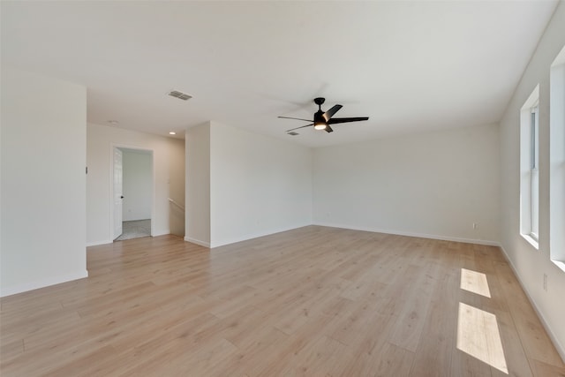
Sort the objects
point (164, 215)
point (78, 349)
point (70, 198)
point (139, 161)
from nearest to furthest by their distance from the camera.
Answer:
point (78, 349) → point (70, 198) → point (164, 215) → point (139, 161)

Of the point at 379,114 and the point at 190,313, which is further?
the point at 379,114

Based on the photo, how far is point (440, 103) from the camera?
362 cm

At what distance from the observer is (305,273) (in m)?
3.23

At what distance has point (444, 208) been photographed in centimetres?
521

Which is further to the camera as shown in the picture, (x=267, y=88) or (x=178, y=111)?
(x=178, y=111)

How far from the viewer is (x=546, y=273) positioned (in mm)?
1953

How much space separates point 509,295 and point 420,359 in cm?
191

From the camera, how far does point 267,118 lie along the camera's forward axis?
4402mm

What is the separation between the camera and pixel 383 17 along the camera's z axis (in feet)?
5.84

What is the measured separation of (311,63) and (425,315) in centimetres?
292

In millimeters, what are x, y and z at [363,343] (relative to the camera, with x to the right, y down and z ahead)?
(664, 1269, 1760)

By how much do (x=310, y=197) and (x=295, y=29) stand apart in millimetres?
6006

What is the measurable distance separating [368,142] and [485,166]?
268 cm

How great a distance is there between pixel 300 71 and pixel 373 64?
84 centimetres

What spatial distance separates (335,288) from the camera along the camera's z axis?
273cm

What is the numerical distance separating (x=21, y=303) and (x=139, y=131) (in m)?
4.05

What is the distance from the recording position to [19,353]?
1651 mm

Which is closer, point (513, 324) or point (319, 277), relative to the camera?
point (513, 324)

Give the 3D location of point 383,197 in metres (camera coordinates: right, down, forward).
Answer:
(2.88, 0.25, 6.09)

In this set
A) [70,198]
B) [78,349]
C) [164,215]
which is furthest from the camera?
[164,215]

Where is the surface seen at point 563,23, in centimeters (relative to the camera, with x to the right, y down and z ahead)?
(214, -126, 163)

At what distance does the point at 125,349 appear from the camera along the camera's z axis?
1.69 metres
